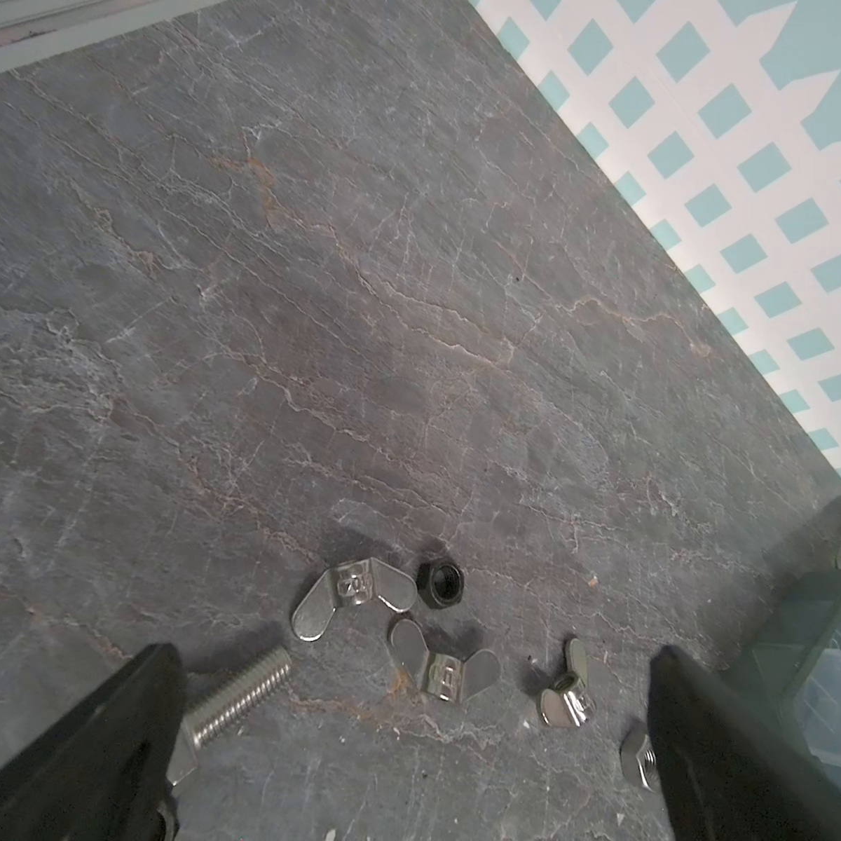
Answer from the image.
- the silver bolt near (215, 713) relative to gripper: Left by 6.7 cm; down by 7.7 cm; forward by 4.2 cm
- side offset from the jaws to the black nut: Right by 1.8 cm
- the black nut forward offset from the jaw tips along the tool axis: 11.4 cm
